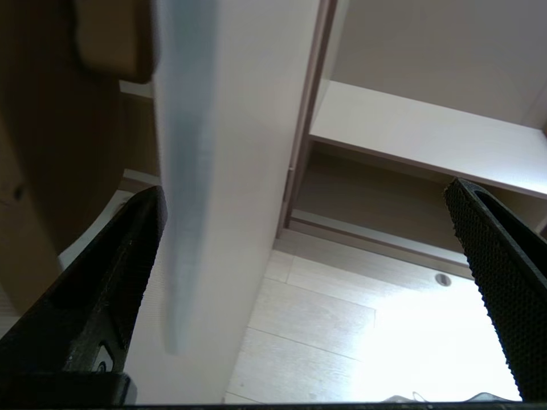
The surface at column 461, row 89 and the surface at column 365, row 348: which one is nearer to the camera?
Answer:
the surface at column 365, row 348
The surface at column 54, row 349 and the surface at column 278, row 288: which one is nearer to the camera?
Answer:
the surface at column 54, row 349
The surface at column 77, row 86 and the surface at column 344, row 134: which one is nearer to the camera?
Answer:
the surface at column 77, row 86
